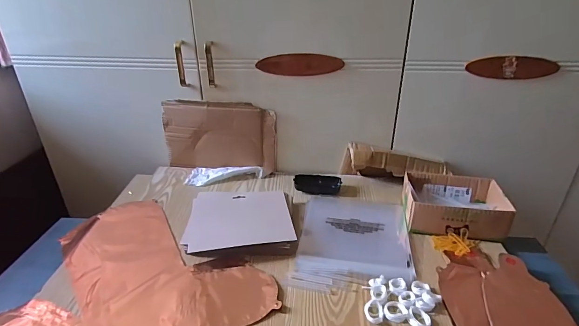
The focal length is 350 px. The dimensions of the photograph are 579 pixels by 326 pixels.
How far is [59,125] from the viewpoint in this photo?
1.022 m

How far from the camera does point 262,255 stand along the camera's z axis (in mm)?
634

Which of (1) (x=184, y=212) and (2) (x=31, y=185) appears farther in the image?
(2) (x=31, y=185)

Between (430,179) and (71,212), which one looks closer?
(430,179)

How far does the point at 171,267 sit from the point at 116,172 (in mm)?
682

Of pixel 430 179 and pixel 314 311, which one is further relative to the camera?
pixel 430 179

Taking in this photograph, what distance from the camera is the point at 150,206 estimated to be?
2.559 ft

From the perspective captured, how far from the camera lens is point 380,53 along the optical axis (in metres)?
0.774

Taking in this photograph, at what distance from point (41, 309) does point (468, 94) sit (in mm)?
918

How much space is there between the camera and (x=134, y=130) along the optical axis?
1.176 m

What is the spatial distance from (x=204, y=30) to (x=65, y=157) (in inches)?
24.95

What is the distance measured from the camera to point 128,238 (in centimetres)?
69.5

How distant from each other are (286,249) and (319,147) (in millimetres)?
342

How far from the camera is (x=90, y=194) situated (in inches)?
44.20

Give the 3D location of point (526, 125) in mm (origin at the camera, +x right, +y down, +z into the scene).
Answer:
(570, -91, 834)

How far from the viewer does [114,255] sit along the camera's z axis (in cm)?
65.7

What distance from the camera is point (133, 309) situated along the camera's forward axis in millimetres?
539

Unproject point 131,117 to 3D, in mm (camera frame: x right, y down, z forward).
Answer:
(-525, -153, 1157)

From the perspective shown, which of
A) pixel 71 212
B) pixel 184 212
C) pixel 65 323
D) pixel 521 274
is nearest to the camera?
pixel 65 323

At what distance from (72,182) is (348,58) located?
915mm

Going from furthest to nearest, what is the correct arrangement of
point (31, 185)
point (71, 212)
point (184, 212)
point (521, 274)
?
point (71, 212) > point (31, 185) > point (184, 212) > point (521, 274)

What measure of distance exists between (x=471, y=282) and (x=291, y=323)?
303 mm

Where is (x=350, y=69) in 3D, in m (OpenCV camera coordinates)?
(0.140, -0.215, 0.796)
